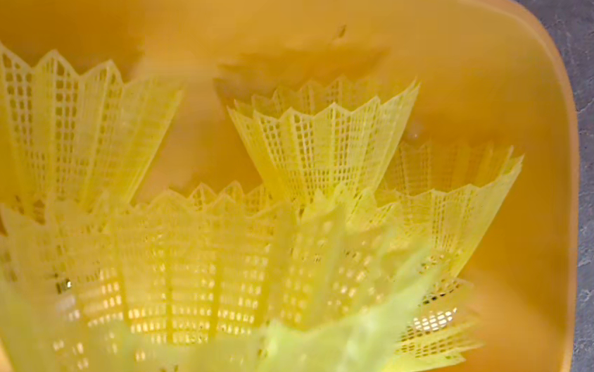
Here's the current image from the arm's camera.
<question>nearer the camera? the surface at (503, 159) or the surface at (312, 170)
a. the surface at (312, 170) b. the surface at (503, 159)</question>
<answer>a. the surface at (312, 170)</answer>
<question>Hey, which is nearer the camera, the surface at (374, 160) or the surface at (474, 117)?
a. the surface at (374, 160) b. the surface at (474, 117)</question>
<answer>a. the surface at (374, 160)</answer>
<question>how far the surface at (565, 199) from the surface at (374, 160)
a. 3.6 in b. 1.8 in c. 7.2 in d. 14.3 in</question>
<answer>a. 3.6 in</answer>
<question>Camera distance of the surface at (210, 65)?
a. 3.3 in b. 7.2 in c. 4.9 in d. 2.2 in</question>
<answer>b. 7.2 in</answer>
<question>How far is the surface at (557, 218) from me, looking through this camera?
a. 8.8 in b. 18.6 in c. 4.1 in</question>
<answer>a. 8.8 in</answer>
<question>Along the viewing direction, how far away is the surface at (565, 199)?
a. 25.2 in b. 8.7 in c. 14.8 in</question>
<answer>b. 8.7 in</answer>
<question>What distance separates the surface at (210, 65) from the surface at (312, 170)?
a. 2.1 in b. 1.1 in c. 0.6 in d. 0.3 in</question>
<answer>a. 2.1 in</answer>
